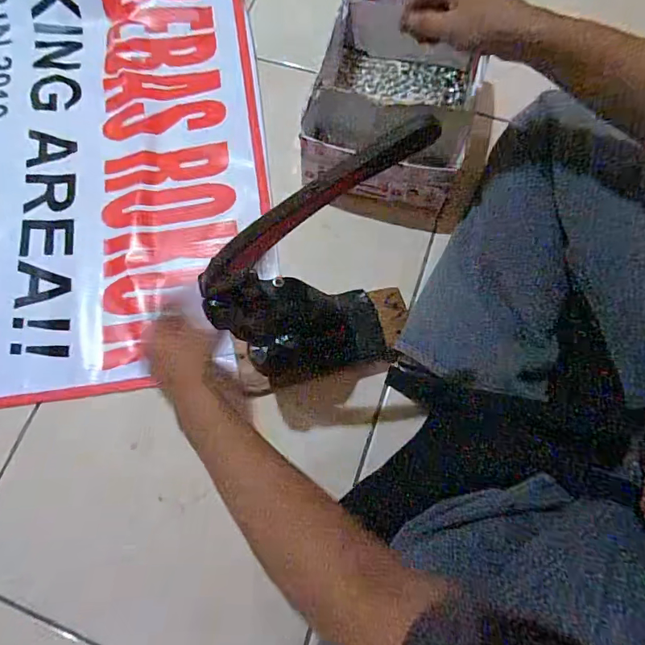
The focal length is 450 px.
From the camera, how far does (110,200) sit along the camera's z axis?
0.637 metres

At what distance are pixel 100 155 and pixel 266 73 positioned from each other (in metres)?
0.294

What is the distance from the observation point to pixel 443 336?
556mm

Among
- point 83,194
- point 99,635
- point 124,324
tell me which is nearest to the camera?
point 99,635

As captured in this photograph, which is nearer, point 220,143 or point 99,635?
point 99,635

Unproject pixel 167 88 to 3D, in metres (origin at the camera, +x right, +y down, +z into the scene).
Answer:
(-0.249, -0.377, 0.700)

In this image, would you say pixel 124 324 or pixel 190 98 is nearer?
pixel 124 324

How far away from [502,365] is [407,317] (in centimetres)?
12.3

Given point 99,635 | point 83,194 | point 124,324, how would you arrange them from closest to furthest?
point 99,635
point 124,324
point 83,194

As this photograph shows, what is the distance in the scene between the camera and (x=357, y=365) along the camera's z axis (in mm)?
570

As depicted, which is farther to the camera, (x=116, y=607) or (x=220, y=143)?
(x=220, y=143)

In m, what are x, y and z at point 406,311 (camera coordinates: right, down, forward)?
(0.107, -0.016, 0.585)

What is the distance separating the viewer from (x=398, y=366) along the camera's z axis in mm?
571

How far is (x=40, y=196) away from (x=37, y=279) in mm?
134

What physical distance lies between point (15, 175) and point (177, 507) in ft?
1.779

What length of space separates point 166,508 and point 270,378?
189mm

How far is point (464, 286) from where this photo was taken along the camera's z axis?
56.7 cm

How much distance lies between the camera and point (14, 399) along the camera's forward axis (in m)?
0.555

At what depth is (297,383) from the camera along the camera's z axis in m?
0.560

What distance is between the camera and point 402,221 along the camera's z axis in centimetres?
62.3

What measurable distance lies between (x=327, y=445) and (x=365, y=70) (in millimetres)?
557

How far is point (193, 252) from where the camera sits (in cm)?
61.9

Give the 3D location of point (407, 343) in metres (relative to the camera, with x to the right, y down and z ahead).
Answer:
(0.105, 0.025, 0.565)
